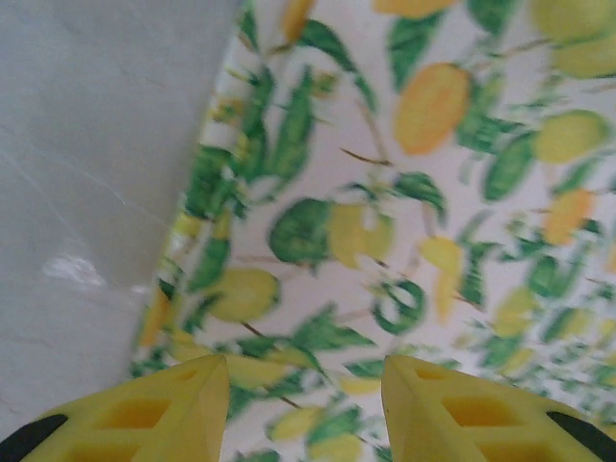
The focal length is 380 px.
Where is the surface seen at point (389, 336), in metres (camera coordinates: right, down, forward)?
(0.031, 0.038, 0.137)

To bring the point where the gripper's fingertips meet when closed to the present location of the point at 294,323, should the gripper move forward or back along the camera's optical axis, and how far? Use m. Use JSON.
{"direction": "forward", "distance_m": 0.027}

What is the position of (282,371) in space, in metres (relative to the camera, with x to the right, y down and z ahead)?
(-0.007, 0.046, 0.125)

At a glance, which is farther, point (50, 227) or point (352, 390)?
point (352, 390)

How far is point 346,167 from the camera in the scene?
103 millimetres

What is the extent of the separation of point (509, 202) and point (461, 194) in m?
0.022

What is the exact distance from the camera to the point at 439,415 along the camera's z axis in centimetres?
6.2

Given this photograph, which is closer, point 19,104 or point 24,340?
point 19,104

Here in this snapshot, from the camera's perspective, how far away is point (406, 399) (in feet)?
0.244

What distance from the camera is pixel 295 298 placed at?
11.6 centimetres

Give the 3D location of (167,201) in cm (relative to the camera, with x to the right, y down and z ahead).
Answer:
(-3.3, -0.8, 9.3)

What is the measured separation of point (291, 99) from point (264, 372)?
85 mm

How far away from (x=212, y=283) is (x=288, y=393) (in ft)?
0.170

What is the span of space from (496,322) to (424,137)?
3.71 inches

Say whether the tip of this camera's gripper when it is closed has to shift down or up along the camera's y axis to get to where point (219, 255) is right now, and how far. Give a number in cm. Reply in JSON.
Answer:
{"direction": "up", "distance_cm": 2.9}

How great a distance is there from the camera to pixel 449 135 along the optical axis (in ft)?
0.355

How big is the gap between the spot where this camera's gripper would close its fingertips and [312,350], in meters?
0.034

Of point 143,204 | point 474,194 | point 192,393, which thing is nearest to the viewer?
point 192,393

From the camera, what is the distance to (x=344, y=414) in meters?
0.144

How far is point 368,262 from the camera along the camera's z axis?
0.392 ft

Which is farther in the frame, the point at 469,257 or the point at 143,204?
the point at 469,257

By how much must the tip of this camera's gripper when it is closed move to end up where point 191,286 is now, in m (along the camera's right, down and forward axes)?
(-0.032, -0.020, 0.012)

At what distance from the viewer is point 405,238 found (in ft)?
0.396

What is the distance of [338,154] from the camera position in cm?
10.0

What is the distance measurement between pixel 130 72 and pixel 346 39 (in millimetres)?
48

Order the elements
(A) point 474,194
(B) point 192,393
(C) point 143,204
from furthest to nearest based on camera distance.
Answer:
(A) point 474,194, (C) point 143,204, (B) point 192,393

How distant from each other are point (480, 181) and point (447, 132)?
0.023 metres
